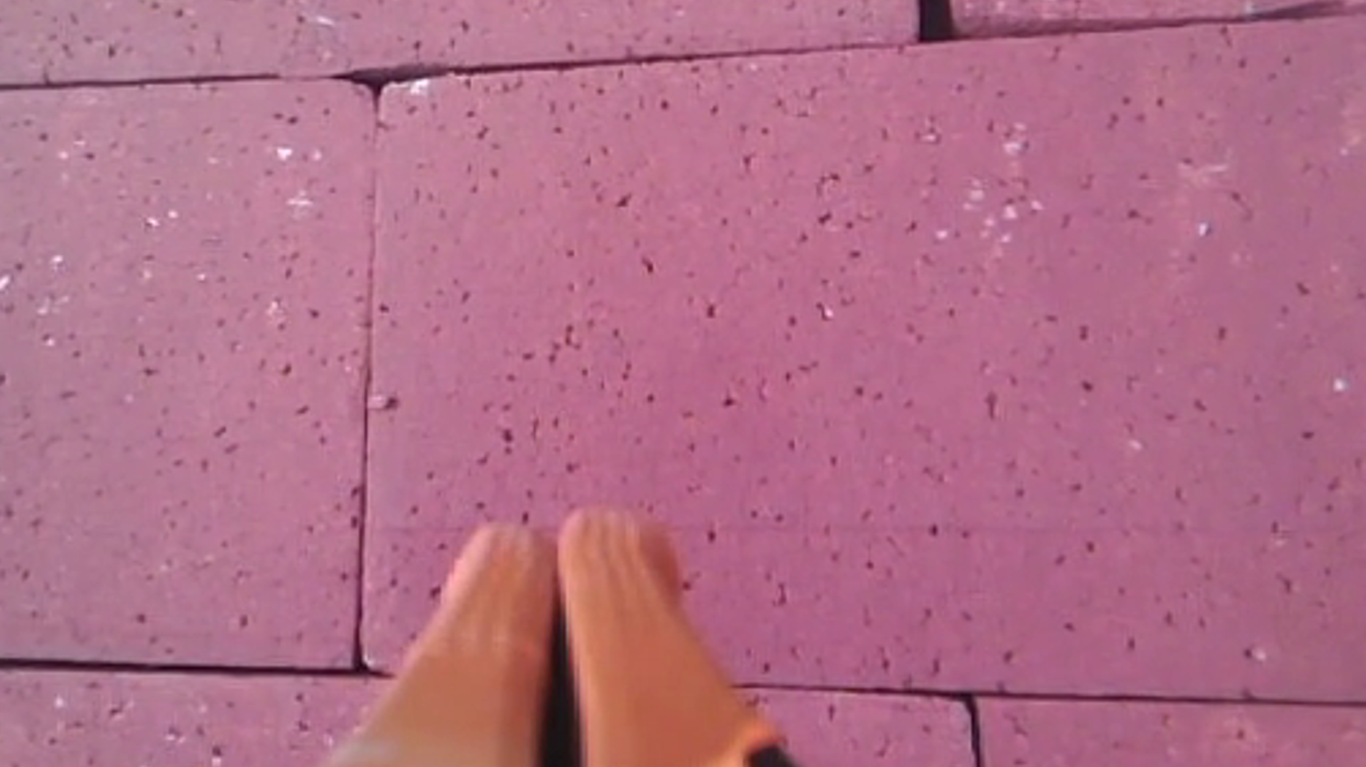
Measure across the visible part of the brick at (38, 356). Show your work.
Real span ~ 11.8 cm
Edge pixels: (38, 96), (38, 656)
Apparent span = 656 - 96 = 560 px
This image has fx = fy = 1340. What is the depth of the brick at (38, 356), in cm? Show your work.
Distance from the camera = focal length * real span / apparent span = 1340 * 11.8 / 560 = 28.2 cm
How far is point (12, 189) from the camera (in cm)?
29.3
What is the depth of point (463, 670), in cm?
8.9
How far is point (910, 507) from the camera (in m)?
0.244
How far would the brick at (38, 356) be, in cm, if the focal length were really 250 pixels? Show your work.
Distance from the camera = focal length * real span / apparent span = 250 * 11.8 / 560 = 5.3 cm
